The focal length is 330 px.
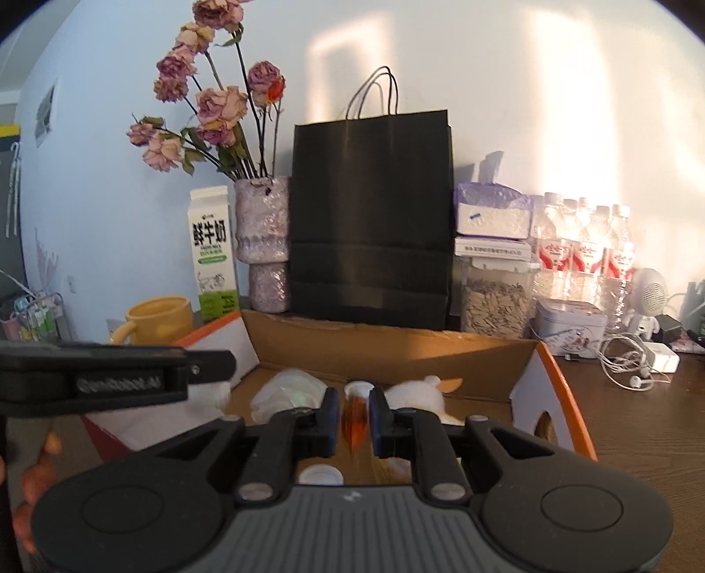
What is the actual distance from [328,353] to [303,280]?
222mm

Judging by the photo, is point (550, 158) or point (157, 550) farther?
point (550, 158)

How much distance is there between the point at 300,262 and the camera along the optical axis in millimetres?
529

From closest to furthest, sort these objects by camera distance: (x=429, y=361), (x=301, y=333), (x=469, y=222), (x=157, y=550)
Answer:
(x=157, y=550) < (x=429, y=361) < (x=301, y=333) < (x=469, y=222)

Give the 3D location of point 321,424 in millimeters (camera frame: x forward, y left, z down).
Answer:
(96, 10, 32)

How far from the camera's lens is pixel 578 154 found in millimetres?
402

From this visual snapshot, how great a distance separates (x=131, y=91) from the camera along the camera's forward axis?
0.687m

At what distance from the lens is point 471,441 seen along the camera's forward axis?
8.1 cm

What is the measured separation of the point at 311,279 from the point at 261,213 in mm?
141

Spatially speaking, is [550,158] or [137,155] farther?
[137,155]

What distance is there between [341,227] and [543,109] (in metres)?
0.409

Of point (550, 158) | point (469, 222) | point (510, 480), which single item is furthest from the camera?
point (550, 158)

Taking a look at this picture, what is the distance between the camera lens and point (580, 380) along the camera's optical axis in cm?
33.2

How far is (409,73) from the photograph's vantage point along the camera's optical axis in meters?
0.457

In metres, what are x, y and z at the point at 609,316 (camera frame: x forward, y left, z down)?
(0.436, -0.437, -0.003)

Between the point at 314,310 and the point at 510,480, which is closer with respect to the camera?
the point at 510,480

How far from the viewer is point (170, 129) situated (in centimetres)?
67.4

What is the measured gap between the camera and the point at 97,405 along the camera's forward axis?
8.4cm

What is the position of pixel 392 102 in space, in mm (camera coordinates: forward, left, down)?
(486, -69, -380)

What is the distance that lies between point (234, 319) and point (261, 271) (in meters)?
0.225

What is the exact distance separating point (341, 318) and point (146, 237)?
27.86 inches

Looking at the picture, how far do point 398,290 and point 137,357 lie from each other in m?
0.409

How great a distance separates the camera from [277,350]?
1.206ft
